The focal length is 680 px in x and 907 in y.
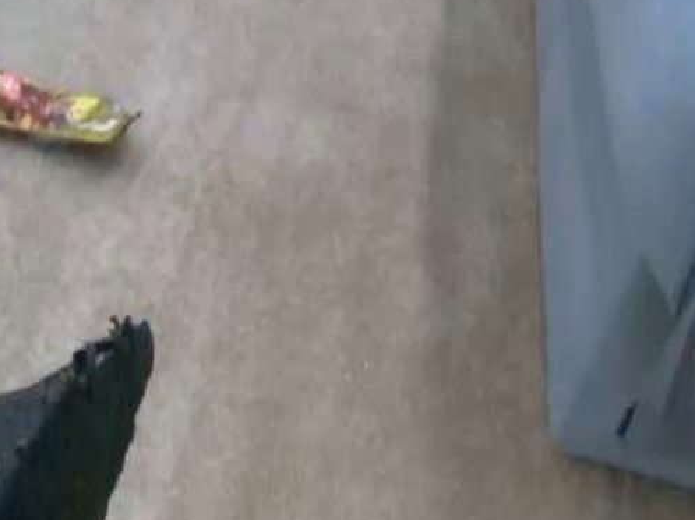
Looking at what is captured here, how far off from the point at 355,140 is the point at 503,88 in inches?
7.67

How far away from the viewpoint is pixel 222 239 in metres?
0.609

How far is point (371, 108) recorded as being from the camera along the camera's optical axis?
737 mm

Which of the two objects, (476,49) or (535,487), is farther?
(476,49)

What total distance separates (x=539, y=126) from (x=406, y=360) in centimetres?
27.2

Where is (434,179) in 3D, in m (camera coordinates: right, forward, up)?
(0.088, 0.684, 0.059)

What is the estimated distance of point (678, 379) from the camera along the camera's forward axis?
39.9 centimetres

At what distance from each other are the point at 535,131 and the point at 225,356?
39.9 centimetres

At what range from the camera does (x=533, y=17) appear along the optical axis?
87.7cm

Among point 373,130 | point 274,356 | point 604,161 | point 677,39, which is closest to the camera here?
point 677,39

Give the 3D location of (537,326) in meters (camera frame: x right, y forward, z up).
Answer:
(0.169, 0.593, -0.045)

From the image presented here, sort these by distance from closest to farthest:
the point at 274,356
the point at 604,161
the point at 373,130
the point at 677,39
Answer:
1. the point at 677,39
2. the point at 604,161
3. the point at 274,356
4. the point at 373,130

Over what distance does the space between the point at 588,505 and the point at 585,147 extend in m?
0.203

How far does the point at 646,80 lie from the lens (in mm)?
363

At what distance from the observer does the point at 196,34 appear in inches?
30.35

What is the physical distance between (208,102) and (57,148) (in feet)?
0.486

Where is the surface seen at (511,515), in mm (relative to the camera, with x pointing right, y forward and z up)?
(122, 489, -143)

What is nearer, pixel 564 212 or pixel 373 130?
pixel 564 212

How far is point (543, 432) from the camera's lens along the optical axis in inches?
20.96

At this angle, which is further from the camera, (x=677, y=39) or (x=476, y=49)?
(x=476, y=49)

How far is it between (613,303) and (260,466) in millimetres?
258

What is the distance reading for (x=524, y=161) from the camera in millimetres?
716

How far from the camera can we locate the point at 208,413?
510 millimetres
